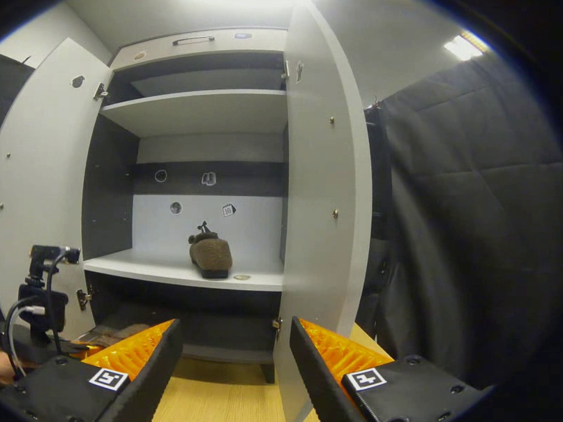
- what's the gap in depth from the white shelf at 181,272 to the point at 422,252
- 379 mm.
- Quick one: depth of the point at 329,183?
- 213 mm.
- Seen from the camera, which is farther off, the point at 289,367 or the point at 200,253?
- The point at 200,253.
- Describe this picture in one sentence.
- A gripper with orange fingers faces an open white and dark grey cabinet, with a brown and black object sitting on one of its shelves.
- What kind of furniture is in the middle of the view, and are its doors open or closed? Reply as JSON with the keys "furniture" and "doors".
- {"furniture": "cabinet", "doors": "open"}
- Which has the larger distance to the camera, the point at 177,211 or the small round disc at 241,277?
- The point at 177,211.
